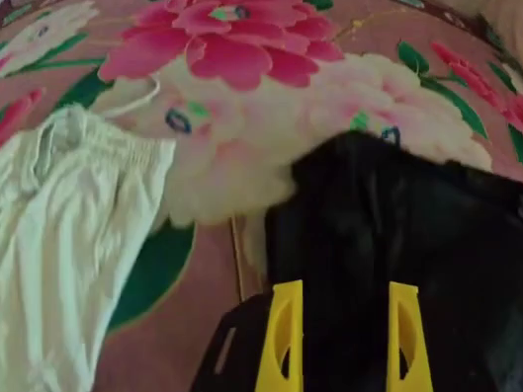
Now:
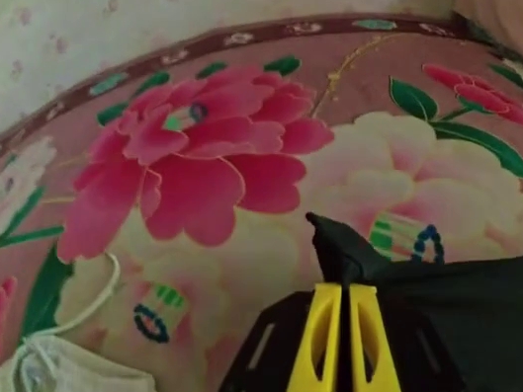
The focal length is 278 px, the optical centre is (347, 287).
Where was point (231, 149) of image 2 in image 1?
[266, 42]
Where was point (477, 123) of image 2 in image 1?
[455, 90]
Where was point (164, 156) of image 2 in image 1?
[209, 32]
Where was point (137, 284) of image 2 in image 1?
[172, 99]
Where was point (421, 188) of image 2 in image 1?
[397, 106]
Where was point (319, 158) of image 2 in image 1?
[330, 67]
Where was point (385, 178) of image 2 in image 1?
[373, 92]
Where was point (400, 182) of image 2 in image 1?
[383, 98]
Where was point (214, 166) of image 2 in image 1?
[250, 47]
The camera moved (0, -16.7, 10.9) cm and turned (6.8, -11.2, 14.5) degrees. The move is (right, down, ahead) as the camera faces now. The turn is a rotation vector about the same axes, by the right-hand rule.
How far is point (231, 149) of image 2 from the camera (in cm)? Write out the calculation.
Same point in image 1: (266, 42)
Lens distortion: too large to triangulate
Estimated depth ≈ 37.7 cm
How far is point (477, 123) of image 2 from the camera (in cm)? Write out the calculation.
Same point in image 1: (455, 90)
Lens distortion: too large to triangulate
Estimated depth ≈ 44.9 cm
